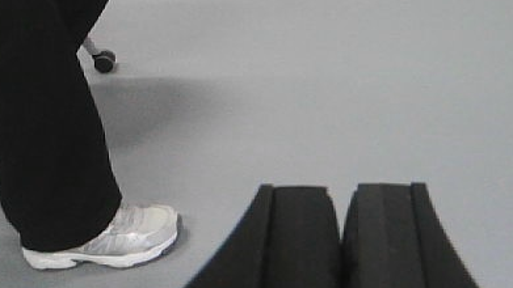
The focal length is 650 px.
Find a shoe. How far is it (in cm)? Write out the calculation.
Location: (138, 236)
Edges: (52, 269), (176, 215)
Apparent span = sqrt((176 - 52)^2 + (269 - 215)^2) = 135 px
Real span: about 23.4 cm
Depth = focal length * real span / apparent span = 650 * 23.4 / 135 = 112.7 cm
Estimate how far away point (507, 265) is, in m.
1.106
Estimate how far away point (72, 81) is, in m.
1.054
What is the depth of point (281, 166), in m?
1.343
